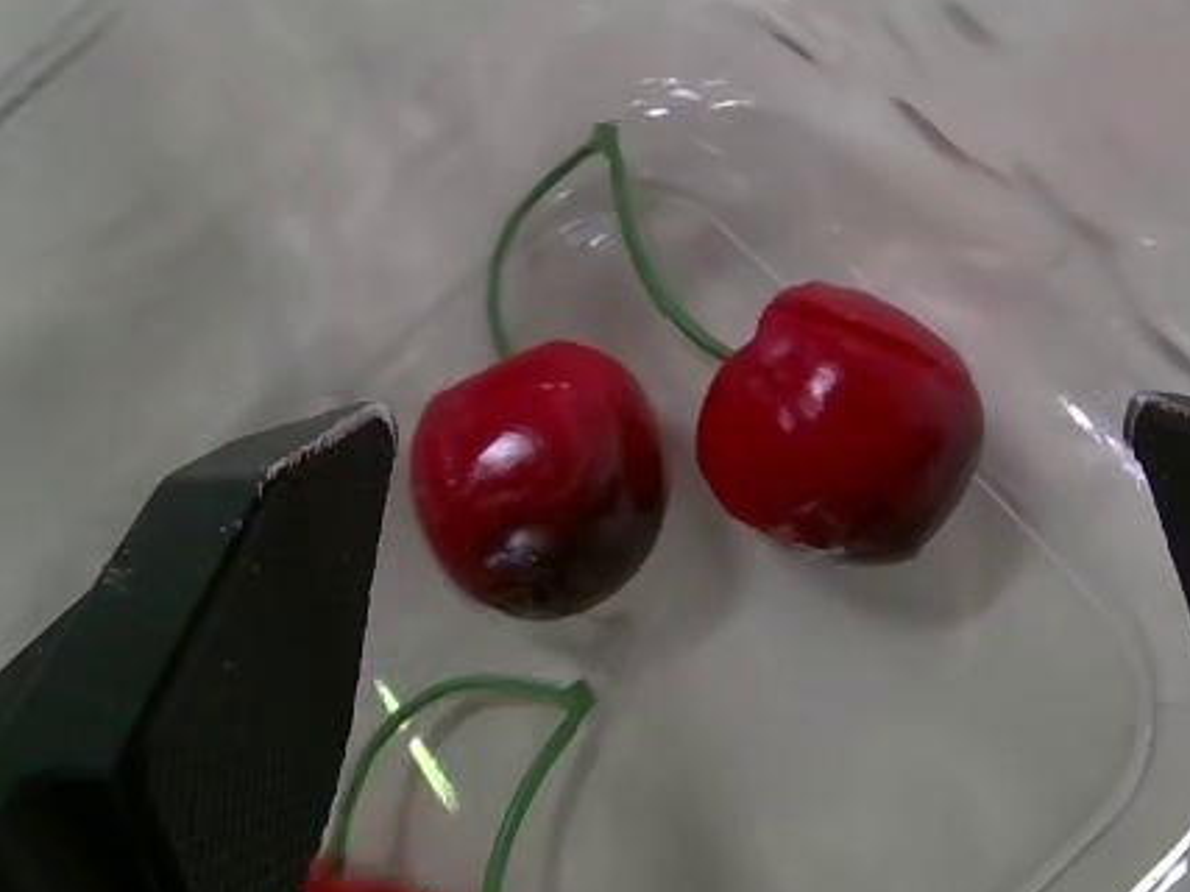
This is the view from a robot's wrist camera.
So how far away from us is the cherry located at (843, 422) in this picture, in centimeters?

11.3 cm

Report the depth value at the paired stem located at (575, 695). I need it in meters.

0.133 m

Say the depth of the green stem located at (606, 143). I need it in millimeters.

148 mm

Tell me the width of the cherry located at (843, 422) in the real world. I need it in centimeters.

2.9 cm

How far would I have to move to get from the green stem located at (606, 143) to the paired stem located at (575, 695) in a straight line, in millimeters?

71 mm

